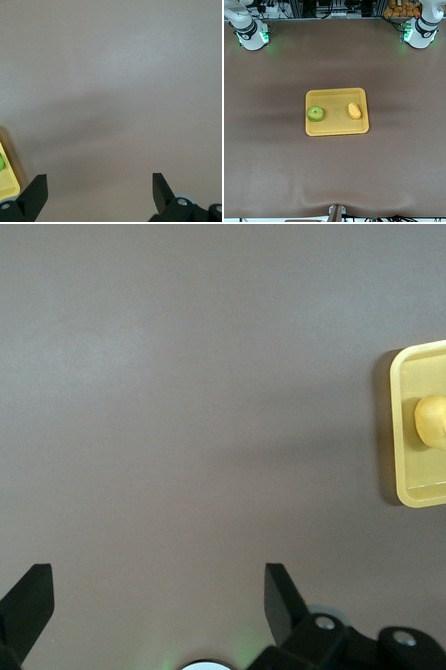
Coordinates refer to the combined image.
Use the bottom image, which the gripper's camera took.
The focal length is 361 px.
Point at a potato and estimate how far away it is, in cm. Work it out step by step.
Position in the image: (440, 421)
Endpoints: (439, 395), (439, 449)
Span in the image = 449 - 395 = 54 px
True span ≈ 8.3 cm
Depth = focal length * true span / span in the image = 361 * 8.3 / 54 = 55.5 cm
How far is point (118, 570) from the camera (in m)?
0.662
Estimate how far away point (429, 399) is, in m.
0.549
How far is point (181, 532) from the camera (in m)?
0.641
